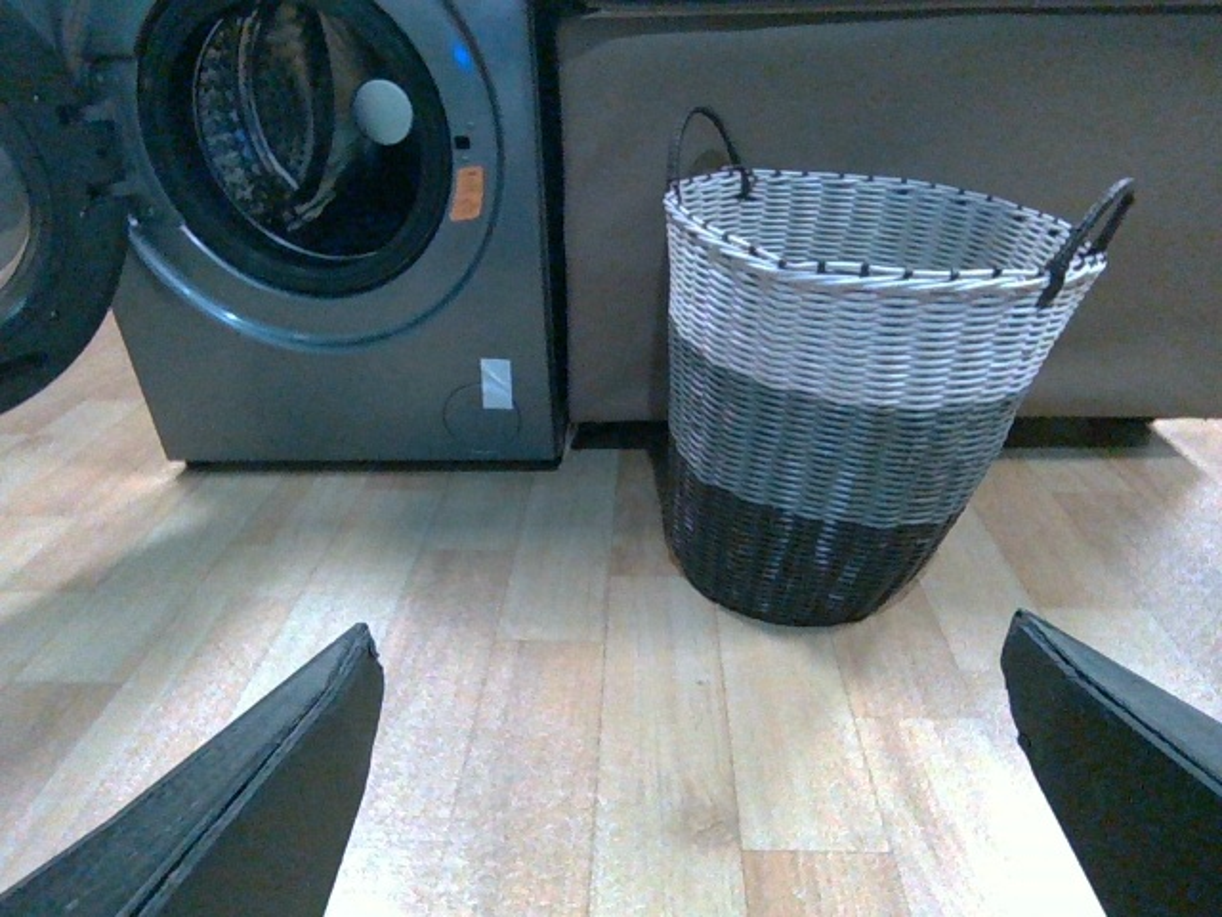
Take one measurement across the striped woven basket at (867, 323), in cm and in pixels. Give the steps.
Real size ≈ 52.5 cm
Edge pixels: (826, 622), (900, 180)
Size in pixels = √((900 − 826)² + (622 − 180)²) = 448 px
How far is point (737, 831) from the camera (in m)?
0.656
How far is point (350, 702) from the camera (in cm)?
9.2
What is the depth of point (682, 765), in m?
0.719
